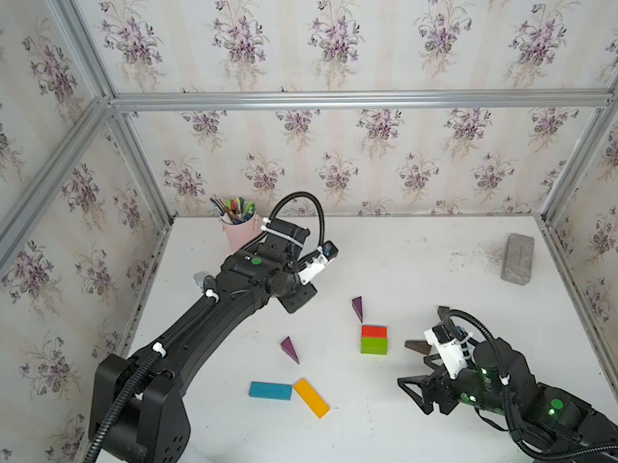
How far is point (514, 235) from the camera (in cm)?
115.7
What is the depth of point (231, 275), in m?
0.570
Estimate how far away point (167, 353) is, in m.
0.459
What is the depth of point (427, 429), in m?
0.835
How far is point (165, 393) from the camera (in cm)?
41.6
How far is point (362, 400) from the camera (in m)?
0.874
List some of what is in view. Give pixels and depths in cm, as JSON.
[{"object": "green rectangular block", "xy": [368, 345], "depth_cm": 93.9}, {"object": "purple triangle block", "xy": [287, 345], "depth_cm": 93.1}, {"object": "colourful pens bundle", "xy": [239, 210], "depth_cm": 109.1}, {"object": "yellow rectangular block", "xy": [312, 399], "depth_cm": 88.0}, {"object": "teal rectangular block", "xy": [283, 392], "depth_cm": 88.5}, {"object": "grey rectangular stone block", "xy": [517, 262], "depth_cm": 108.5}]
